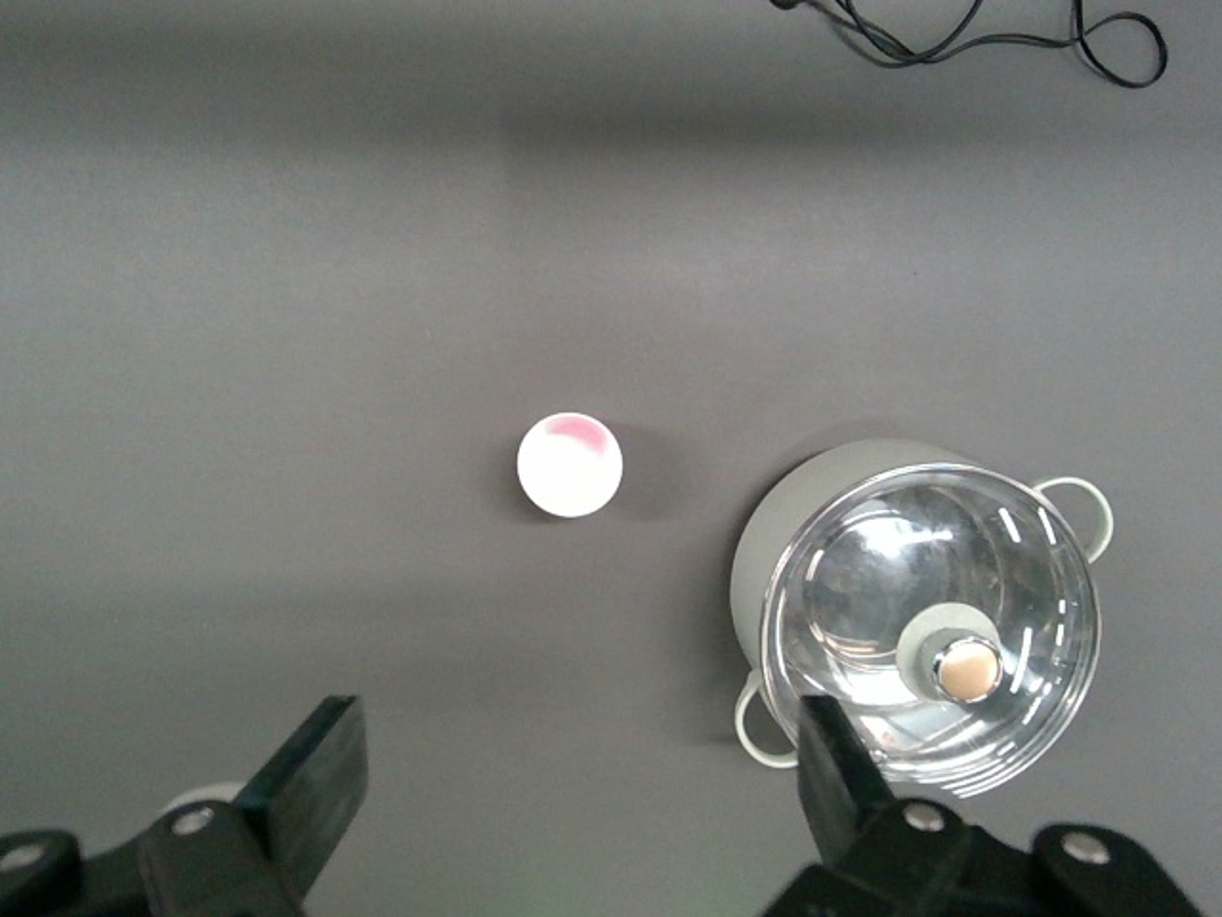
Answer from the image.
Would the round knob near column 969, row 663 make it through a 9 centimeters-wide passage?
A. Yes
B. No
A
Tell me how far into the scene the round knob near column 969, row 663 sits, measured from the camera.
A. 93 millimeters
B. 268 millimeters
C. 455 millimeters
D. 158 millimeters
C
